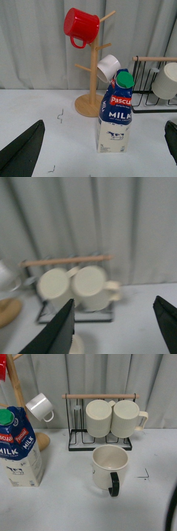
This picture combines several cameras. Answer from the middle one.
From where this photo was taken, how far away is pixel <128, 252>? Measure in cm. 40.5 cm
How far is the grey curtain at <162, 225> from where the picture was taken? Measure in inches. 13.6 in
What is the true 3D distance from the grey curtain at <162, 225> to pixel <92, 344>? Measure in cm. 33.8 cm
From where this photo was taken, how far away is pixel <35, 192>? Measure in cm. 33.2 cm
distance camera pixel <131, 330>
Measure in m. 0.368 m
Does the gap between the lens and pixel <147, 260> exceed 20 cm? yes
